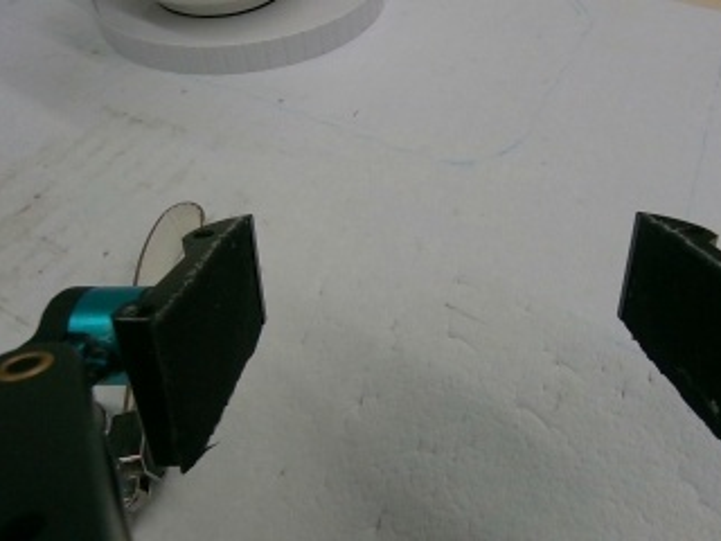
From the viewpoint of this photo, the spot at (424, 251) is 6.8 inches away.
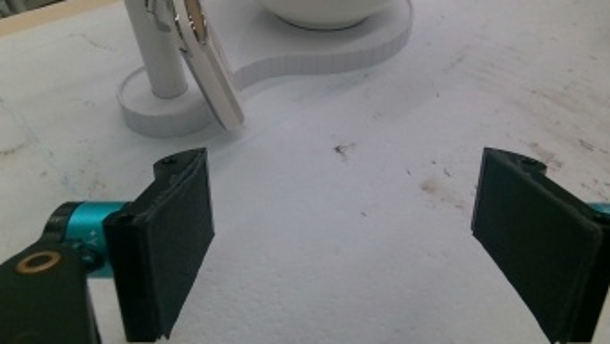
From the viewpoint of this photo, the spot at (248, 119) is 9.0 inches away.
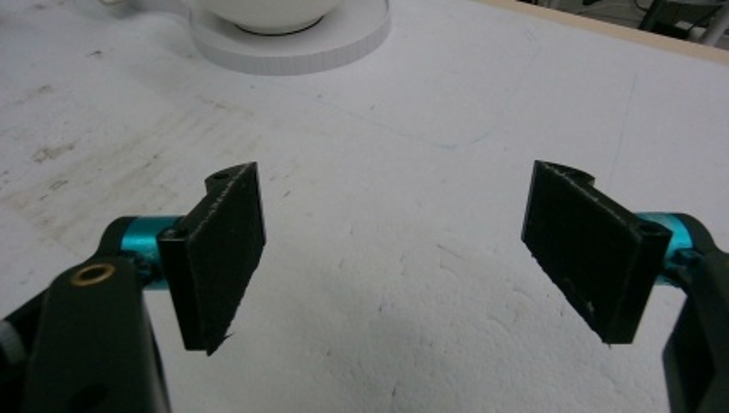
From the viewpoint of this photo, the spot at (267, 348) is 5.8 inches away.
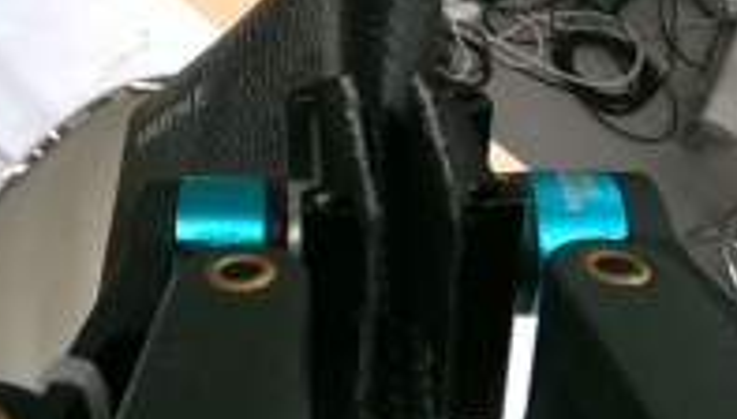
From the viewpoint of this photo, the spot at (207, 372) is 2.5 inches away.
